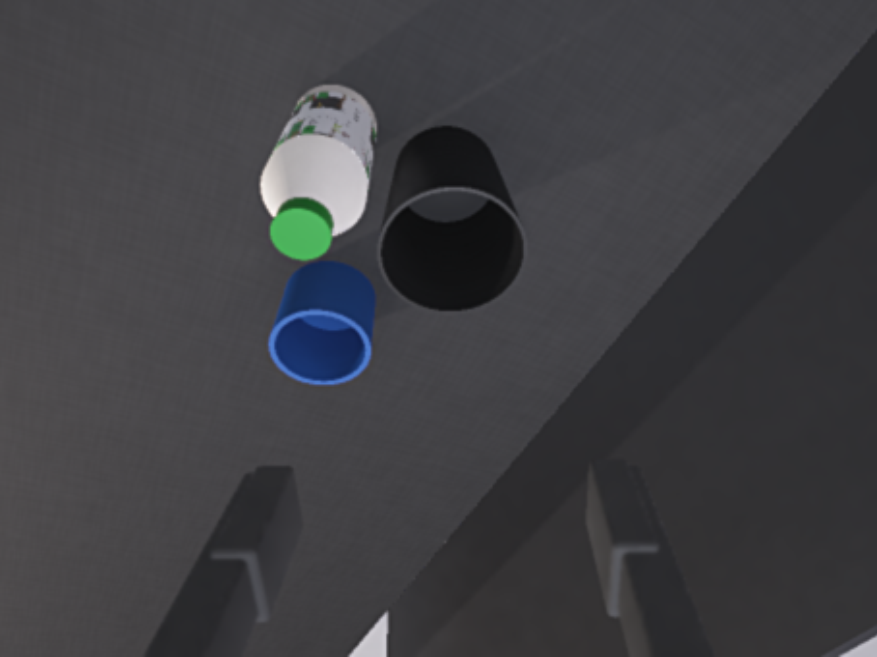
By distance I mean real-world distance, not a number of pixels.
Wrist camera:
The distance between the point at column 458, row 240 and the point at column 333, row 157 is 14.7 centimeters.
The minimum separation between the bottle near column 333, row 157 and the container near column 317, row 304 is 8.8 centimeters.
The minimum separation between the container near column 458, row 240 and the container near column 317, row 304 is 7.1 centimeters.
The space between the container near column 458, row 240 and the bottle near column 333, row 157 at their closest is 1.4 centimeters.
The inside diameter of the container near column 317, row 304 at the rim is 7.0 centimeters.
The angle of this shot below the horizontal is 50 degrees.
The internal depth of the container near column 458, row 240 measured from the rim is 10.7 centimeters.
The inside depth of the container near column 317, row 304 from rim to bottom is 6.4 centimeters.
